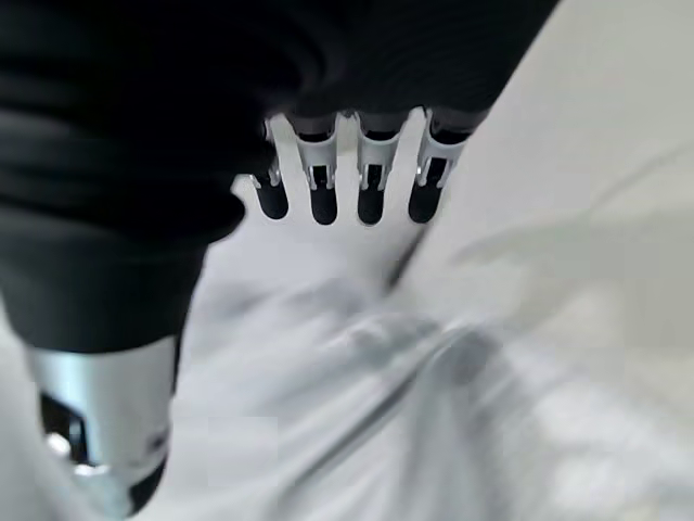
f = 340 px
Report the depth value at the surface at 582,104. Report lengths in centimetres. 38.4 cm
the depth at the surface at 579,228? Report lengths in centimetres. 31.1 cm
Next: the surface at 129,399 or the surface at 594,342, which is closer to the camera? The surface at 129,399
Quick sanity check: the surface at 34,376 more than 10 cm out from the camera? Write 1 for yes and 0 for no. 0
Can you tell how far the surface at 125,338 is from the camera? Report lengths in centimetres. 6.1 cm
